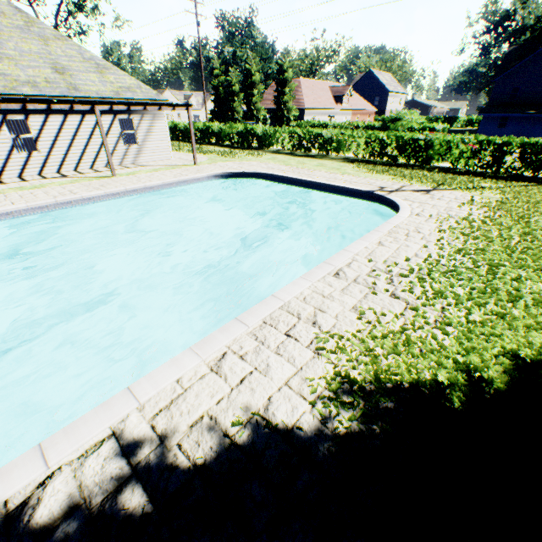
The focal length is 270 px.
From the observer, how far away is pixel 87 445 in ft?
8.63

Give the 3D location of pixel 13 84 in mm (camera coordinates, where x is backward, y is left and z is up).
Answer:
(-12266, 11633, 8452)

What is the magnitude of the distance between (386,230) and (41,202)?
11510 mm

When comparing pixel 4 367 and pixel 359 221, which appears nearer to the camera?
pixel 4 367

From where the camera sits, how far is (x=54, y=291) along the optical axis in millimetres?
9141

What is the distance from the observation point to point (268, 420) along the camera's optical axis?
286cm

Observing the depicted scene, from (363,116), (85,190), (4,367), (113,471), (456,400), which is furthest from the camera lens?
(363,116)

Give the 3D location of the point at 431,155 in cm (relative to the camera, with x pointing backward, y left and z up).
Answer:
(-1557, -922, 664)

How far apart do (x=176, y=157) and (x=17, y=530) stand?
67.1 ft

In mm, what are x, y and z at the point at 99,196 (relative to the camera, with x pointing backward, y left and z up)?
(-10836, 6857, 2997)

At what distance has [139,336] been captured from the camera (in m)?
7.41

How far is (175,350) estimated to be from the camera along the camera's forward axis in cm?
703

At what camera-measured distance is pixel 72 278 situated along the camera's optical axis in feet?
32.7

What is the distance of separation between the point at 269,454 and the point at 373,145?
65.9 feet

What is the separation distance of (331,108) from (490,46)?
199 ft

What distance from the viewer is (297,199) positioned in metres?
13.8

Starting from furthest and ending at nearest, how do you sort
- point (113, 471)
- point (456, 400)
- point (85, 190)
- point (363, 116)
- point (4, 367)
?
1. point (363, 116)
2. point (85, 190)
3. point (4, 367)
4. point (456, 400)
5. point (113, 471)

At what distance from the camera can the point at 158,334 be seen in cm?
750

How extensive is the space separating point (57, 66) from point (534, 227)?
21513 millimetres

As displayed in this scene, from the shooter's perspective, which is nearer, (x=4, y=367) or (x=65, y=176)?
(x=4, y=367)

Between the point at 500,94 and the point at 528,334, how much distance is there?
51351mm

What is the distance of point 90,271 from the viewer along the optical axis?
10.5 m

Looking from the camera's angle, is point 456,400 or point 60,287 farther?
point 60,287
